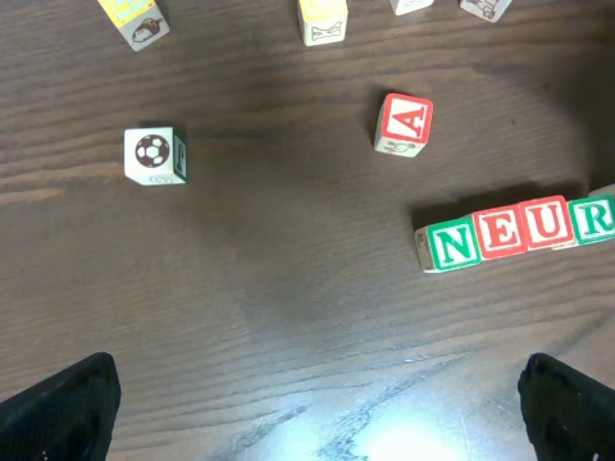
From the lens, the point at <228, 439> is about 10.5 inches away.
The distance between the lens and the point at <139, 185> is 11.2 inches.
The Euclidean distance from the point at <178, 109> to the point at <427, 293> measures 8.4 inches.
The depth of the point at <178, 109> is 11.5 inches.
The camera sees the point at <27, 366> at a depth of 10.7 inches.
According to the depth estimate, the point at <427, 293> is 10.9 inches from the camera.
